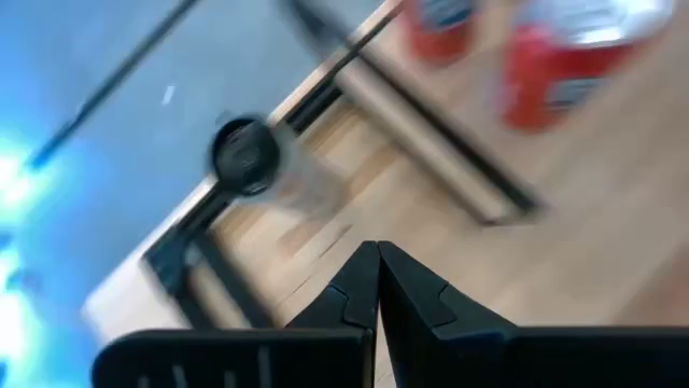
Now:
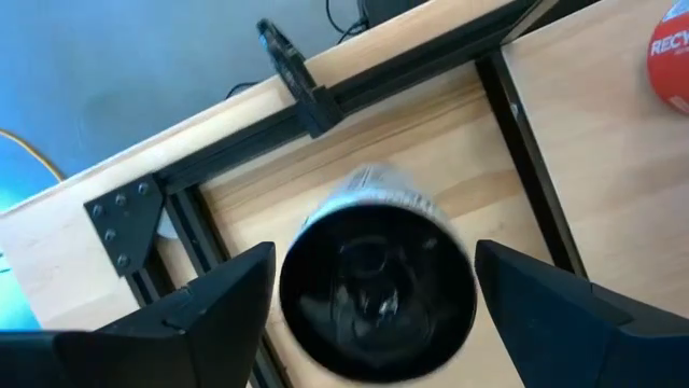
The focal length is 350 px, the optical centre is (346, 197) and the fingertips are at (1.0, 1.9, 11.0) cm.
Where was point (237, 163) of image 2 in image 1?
[225, 205]
